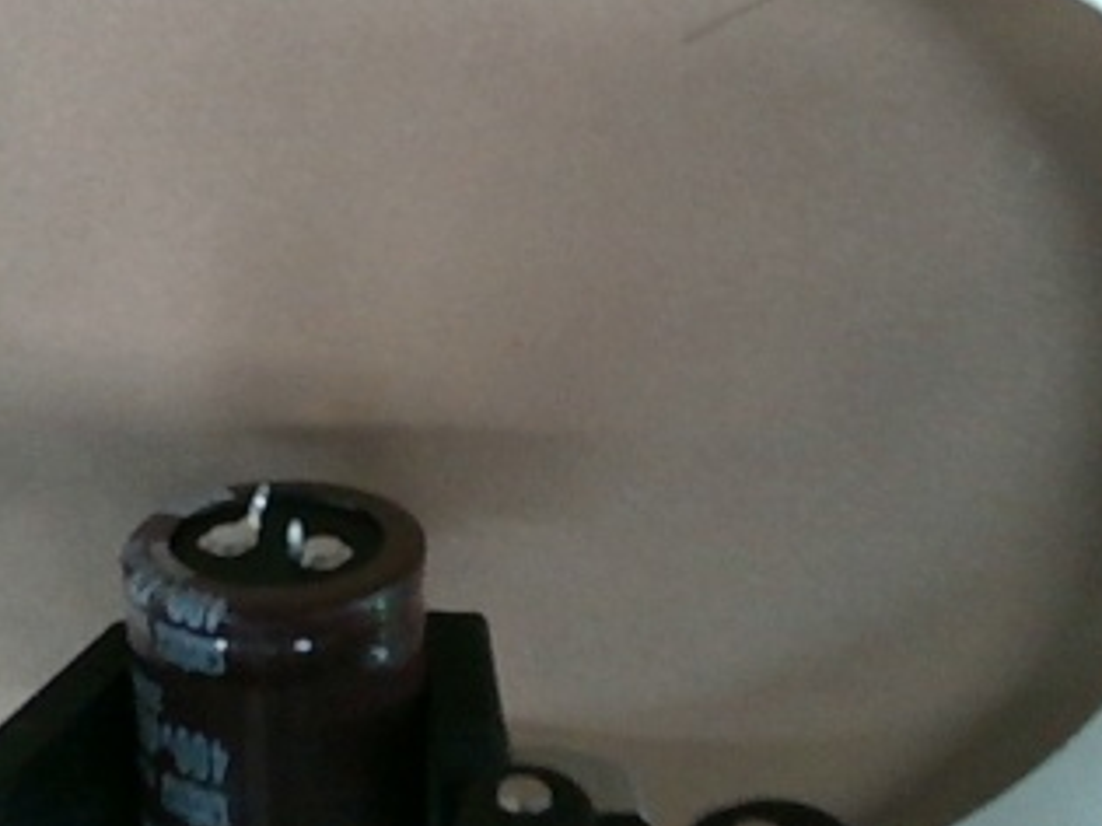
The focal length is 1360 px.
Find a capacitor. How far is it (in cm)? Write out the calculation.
Pixel: (274, 715)
Edge pixels: (136, 752), (423, 749)
Span in the image = √((423 − 136)² + (752 − 749)²) = 287 px
True span ≈ 2.8 cm
Depth = focal length × true span ÷ span in the image = 1360 × 2.8 ÷ 287 = 13.3 cm
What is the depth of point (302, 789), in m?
0.125
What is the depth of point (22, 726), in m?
0.130
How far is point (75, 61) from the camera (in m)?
0.143
